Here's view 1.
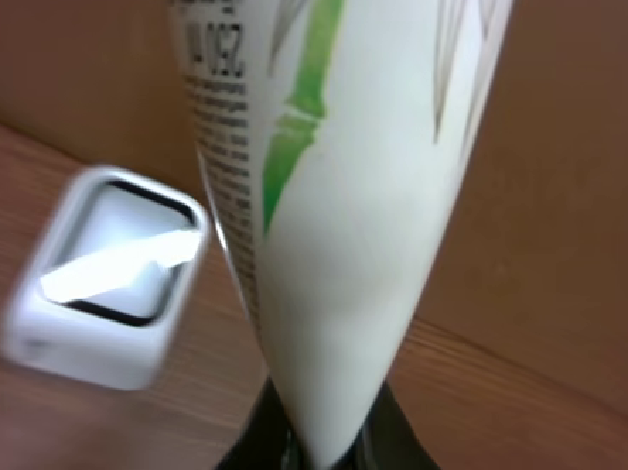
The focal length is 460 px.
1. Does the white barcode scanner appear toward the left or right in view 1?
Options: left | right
left
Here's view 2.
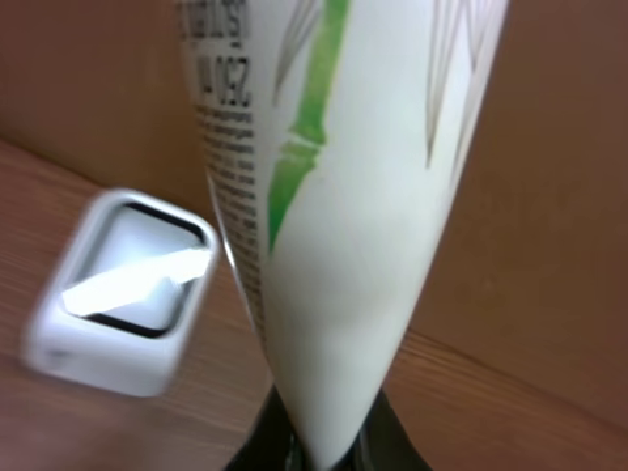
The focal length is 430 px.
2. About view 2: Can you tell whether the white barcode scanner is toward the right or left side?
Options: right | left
left
